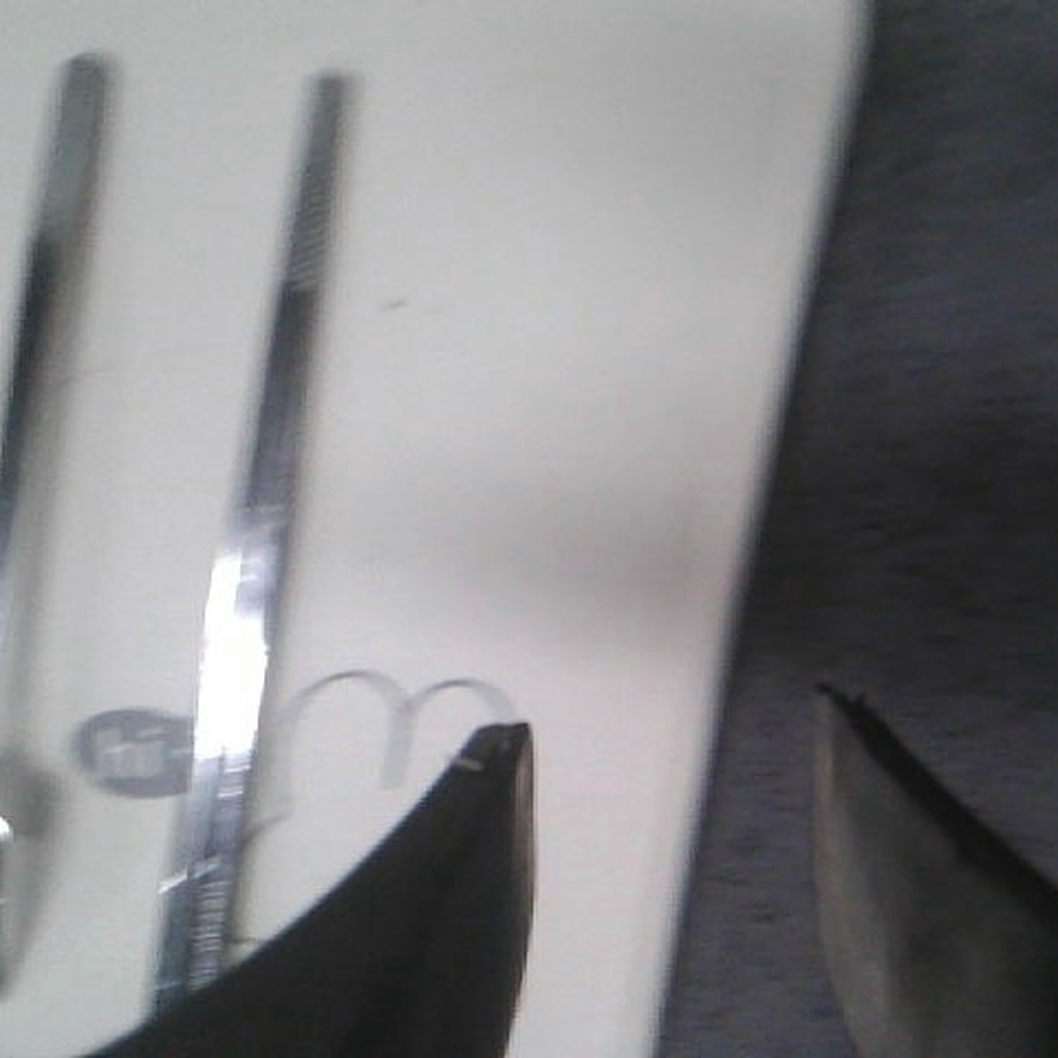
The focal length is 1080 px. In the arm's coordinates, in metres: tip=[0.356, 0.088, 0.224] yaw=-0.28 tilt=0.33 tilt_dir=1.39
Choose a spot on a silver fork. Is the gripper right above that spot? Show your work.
Silver fork: at (56, 243)
Going straight down, the gripper lands at: (700, 641)
Offset right in the image ≈ -0.125 m
Offset up in the image ≈ 0.084 m
Image right, in the arm's axes = (cos(yaw), sin(yaw)) = (cos(-0.28), sin(-0.28)) = (0.961, -0.276)
Image up, in the arm's axes = (-sin(yaw), cos(yaw)) = (0.276, 0.961)
Move = offset right × image right + offset up × image up = -0.125 × (0.961, -0.276) + 0.084 × (0.276, 0.961) = (-0.097, 0.115) m
Goal = tip + move = (0.356, 0.088) + (-0.097, 0.115) = (0.259, 0.203) m
Length of the move = √((-0.097)² + 0.115²) = 0.150 m
Lined up (within 0.02 m)? 0.150 ≥ 0.02, so no
